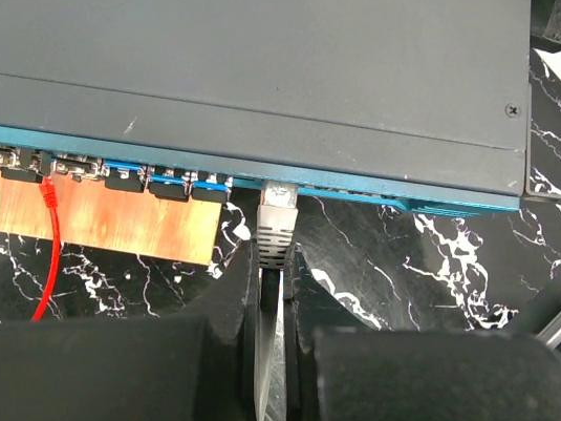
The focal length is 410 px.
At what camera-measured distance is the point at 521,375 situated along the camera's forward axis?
0.036 meters

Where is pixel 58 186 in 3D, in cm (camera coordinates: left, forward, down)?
(21.9, 39.9, -2.4)

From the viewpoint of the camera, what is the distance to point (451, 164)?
0.138 metres

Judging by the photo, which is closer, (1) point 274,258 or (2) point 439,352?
(2) point 439,352

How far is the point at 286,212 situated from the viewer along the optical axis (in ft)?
0.468

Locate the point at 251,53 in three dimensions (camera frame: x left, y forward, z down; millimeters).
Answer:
(10, 132, -52)

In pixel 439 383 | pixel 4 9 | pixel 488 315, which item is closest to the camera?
pixel 439 383

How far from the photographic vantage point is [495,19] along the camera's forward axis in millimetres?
145

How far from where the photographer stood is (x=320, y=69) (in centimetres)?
13.5

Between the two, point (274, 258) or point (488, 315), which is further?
point (488, 315)

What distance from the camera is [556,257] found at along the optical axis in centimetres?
46.3

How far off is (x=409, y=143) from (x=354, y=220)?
1.014 ft

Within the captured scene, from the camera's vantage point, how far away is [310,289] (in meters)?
0.102

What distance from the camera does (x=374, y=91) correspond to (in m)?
0.137

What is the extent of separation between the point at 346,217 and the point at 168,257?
0.189m

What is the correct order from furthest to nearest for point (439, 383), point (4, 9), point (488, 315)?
1. point (488, 315)
2. point (4, 9)
3. point (439, 383)

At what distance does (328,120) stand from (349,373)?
10.7 centimetres

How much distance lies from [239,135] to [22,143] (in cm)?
6.5

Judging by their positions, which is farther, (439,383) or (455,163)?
(455,163)

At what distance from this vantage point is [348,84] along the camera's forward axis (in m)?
0.136

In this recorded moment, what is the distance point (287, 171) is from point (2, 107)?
0.088 meters

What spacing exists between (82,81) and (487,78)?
136 mm

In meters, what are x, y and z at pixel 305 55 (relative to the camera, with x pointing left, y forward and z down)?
(-0.008, 0.135, -0.052)
